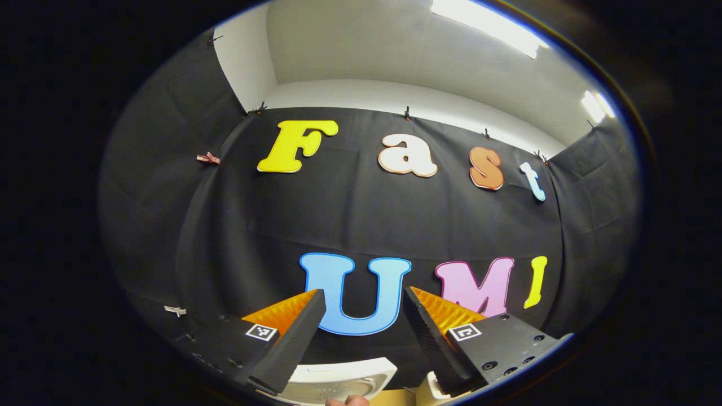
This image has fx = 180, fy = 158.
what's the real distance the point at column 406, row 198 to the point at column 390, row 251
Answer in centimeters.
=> 21.0
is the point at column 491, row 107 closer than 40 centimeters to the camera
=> No
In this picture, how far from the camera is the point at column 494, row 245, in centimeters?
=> 51.5
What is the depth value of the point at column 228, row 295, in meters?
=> 0.400
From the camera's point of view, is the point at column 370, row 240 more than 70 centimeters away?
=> No
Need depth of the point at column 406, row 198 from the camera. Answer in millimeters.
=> 602
